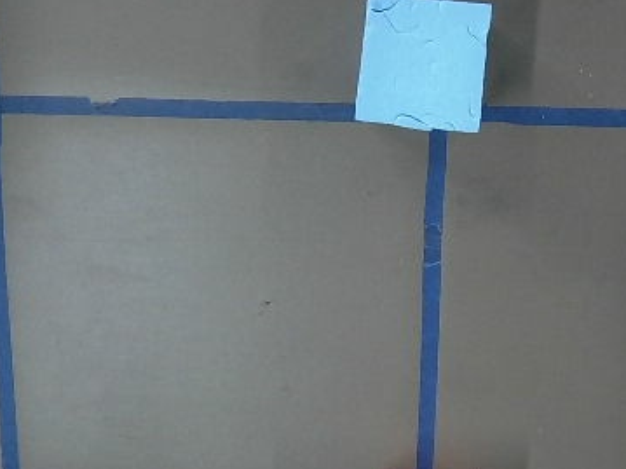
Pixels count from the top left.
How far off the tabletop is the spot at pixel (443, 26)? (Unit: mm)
58
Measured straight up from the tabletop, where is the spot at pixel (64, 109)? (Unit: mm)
0
